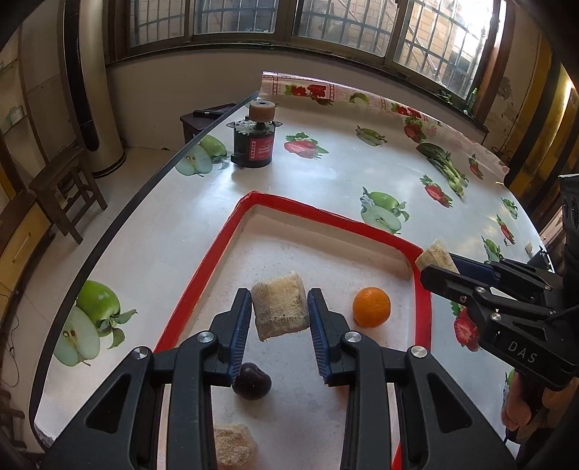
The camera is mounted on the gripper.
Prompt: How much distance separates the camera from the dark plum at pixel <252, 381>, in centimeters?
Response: 12.5

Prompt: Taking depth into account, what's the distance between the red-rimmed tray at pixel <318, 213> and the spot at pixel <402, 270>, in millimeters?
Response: 117

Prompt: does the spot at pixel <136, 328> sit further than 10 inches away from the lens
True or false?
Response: False.

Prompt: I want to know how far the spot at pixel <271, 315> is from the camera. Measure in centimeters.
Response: 10.2

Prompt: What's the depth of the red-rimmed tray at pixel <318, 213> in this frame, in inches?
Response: 8.7

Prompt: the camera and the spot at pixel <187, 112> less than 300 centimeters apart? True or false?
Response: True.

